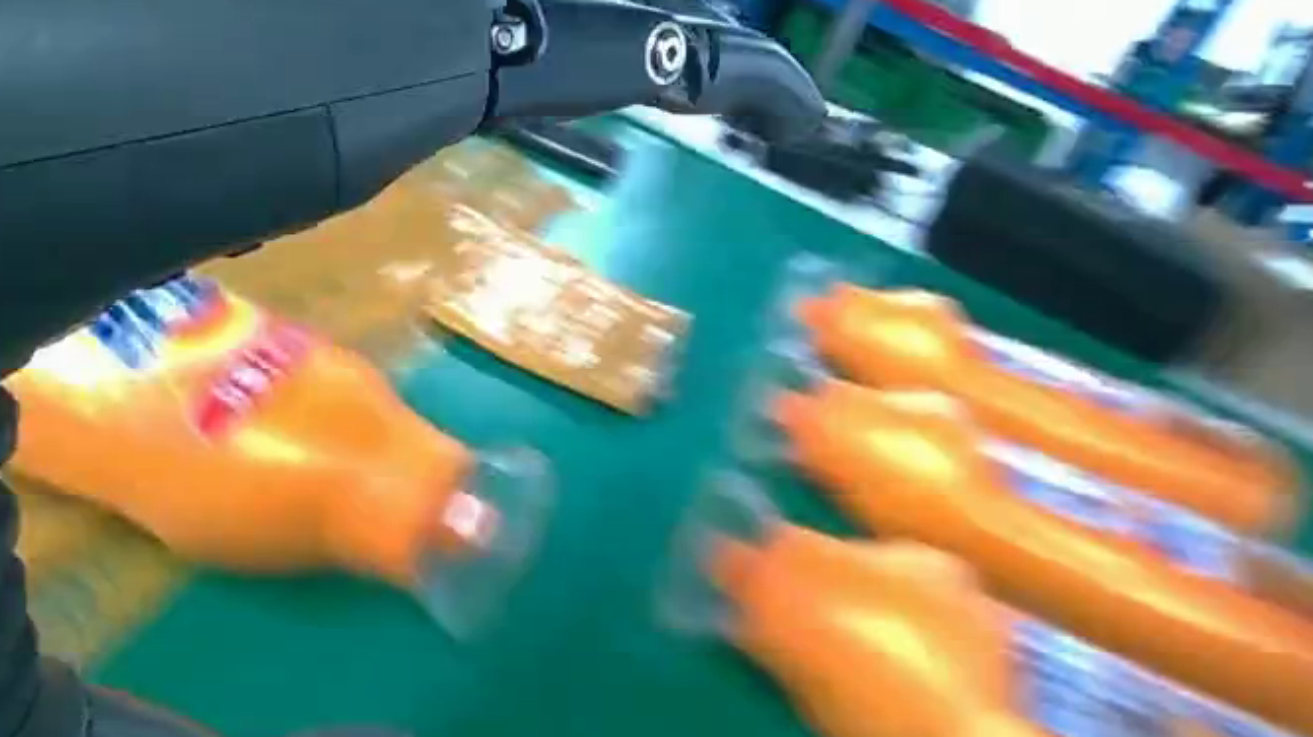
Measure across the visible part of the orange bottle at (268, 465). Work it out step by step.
Physical size ~ 7.5 cm
Opposite edges: (219, 566), (329, 343)
Size in the image = sqrt((329 - 219)**2 + (566 - 343)**2) = 249 px
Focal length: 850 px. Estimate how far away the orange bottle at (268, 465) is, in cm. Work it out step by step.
Distance from the camera = focal length * physical size / size in the image = 850 * 7.5 / 249 = 25.6 cm
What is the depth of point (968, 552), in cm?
34.2
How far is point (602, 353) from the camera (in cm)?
43.1
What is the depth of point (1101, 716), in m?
0.253
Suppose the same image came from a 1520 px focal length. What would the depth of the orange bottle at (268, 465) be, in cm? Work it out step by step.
Distance from the camera = focal length * physical size / size in the image = 1520 * 7.5 / 249 = 45.8 cm
